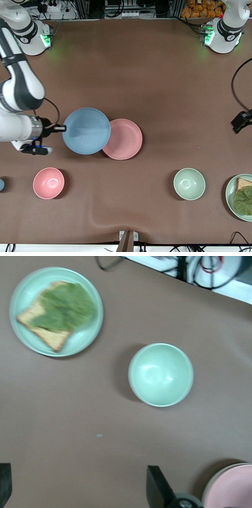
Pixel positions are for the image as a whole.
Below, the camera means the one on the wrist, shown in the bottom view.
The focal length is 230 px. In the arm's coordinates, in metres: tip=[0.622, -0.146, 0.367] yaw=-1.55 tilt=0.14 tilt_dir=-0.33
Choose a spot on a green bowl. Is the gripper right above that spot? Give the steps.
Green bowl: at (161, 374)
Going straight down, the gripper lands at: (82, 424)
Gap right in the picture ≈ 0.183 m
Gap up in the picture ≈ 0.113 m
Picture right, in the arm's axes = (cos(yaw), sin(yaw)) = (cos(-1.55), sin(-1.55)) = (0.021, -1.000)
Picture up, in the arm's axes = (-sin(yaw), cos(yaw)) = (1.000, 0.021)
Move = gap right × picture right + gap up × picture up = 0.183 × (0.021, -1.000) + 0.113 × (1.000, 0.021) = (0.117, -0.181) m
New position = tip + move = (0.622, -0.146) + (0.117, -0.181) = (0.739, -0.327) m
Distance to move = √(0.117² + (-0.181)²) = 0.216 m
Lined up (within 0.02 m)? 0.216 ≥ 0.02, so no
